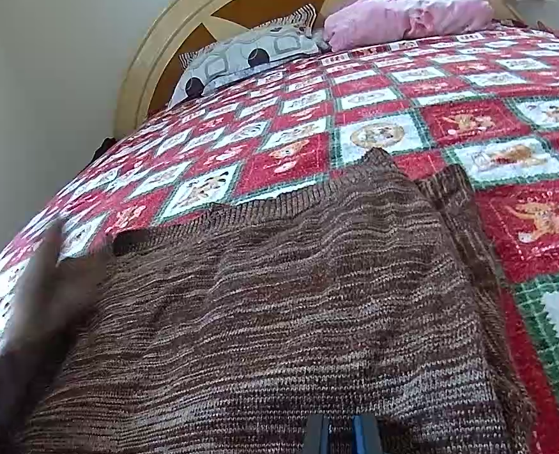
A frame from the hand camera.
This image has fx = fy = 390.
Does the point at (298, 211) appear deeper in the image than the point at (227, 383)? (Y/N)
Y
Who's closer to the camera, the point at (99, 327) or the point at (219, 27)?
the point at (99, 327)
Tell me how far into the scene the point at (421, 216) sits, measured from the camera. Use mm.
approximately 182 millimeters
the depth at the point at (412, 308) (mm)?
approximately 131 millimeters
Judge whether the point at (276, 217) lies more than 180 millimeters away from the camera. (Y/N)
Y
